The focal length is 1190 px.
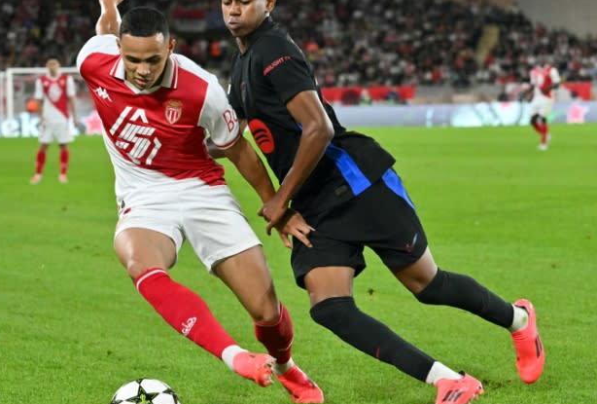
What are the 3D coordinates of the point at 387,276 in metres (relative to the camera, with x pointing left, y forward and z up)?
(-0.76, 10.19, -0.64)

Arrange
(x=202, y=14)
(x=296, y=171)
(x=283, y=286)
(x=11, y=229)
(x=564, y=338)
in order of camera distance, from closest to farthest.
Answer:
1. (x=296, y=171)
2. (x=564, y=338)
3. (x=283, y=286)
4. (x=11, y=229)
5. (x=202, y=14)

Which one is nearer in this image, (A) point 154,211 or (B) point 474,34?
(A) point 154,211

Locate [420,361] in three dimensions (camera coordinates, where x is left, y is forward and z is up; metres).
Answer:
(-0.54, 5.27, -0.71)

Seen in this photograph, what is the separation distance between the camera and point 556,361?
668 centimetres

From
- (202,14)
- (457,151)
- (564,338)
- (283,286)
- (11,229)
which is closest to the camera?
(564,338)

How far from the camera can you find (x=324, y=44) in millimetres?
53338

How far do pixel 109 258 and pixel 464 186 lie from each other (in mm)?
8572

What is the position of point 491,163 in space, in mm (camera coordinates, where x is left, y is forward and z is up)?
(-3750, 23071, 756)

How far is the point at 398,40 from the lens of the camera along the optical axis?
2132 inches

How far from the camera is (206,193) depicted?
5730 millimetres

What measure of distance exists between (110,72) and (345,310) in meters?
1.59

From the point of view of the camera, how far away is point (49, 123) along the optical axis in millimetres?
20383

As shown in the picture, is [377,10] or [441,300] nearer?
[441,300]

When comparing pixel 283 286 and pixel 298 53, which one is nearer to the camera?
pixel 298 53

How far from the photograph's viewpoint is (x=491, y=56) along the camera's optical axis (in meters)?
52.6

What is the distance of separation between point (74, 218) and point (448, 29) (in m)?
42.0

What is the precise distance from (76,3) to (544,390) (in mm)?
49965

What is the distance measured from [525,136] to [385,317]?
24945mm

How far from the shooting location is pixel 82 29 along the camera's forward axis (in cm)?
5192

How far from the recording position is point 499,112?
40.4 metres

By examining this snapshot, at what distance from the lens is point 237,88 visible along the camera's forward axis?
5.60 meters

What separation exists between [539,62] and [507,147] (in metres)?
24.4
